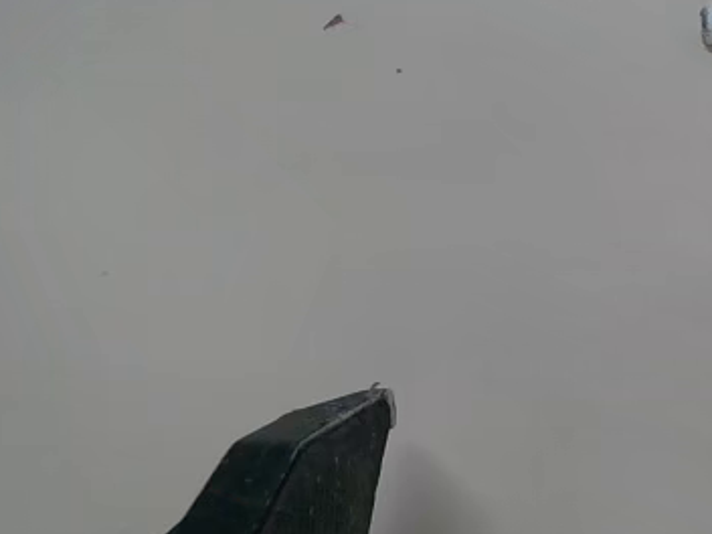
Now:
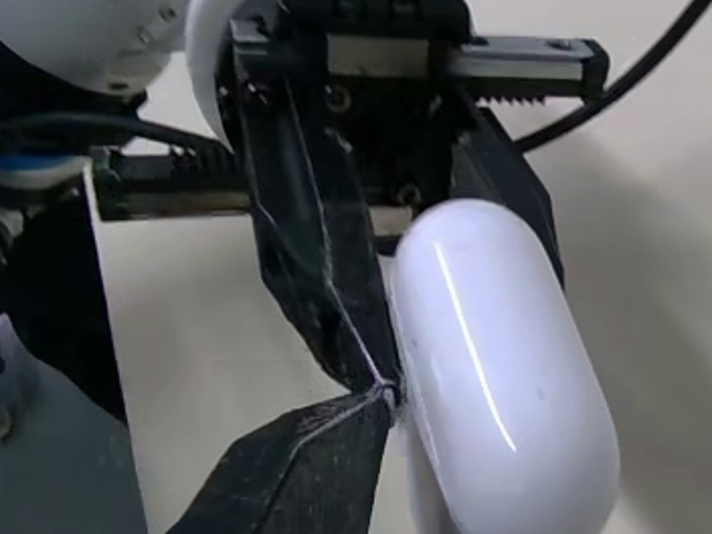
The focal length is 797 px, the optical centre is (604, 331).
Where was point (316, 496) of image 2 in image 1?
on the gripper
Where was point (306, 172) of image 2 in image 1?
out of view
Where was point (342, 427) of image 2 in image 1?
on the gripper
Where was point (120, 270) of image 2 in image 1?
out of view
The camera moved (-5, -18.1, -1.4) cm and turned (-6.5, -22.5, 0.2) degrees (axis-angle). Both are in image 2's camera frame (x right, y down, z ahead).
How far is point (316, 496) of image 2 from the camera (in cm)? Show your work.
In image 1: it moves with the camera, so can't triangulate
Depth by eye ≈ 7.7 cm
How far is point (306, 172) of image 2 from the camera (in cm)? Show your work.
In image 1: out of view, so can't triangulate
Depth by eye ≈ 13.0 cm
